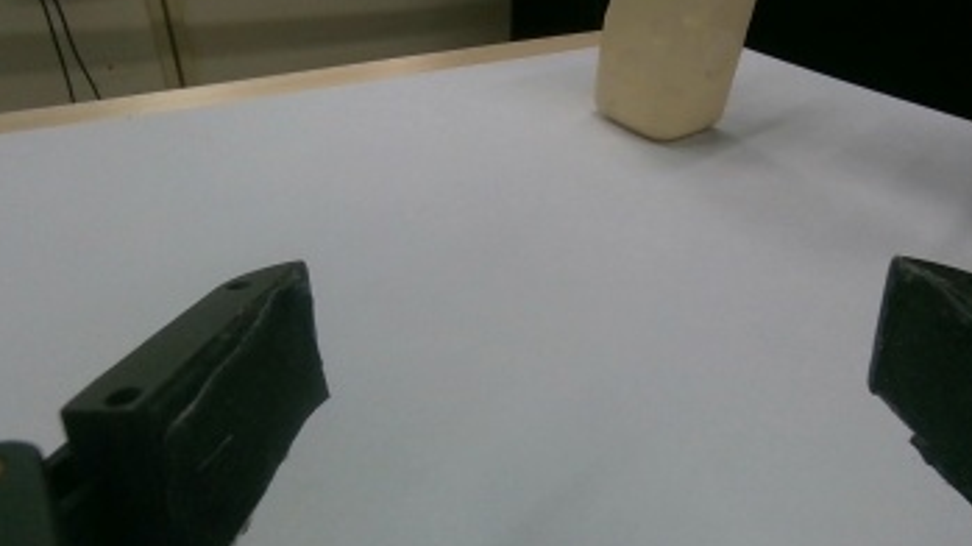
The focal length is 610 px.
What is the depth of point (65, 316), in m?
0.238
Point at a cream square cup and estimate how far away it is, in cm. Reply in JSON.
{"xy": [675, 23], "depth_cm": 38.9}
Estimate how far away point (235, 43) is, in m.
1.441
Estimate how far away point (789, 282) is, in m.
0.309
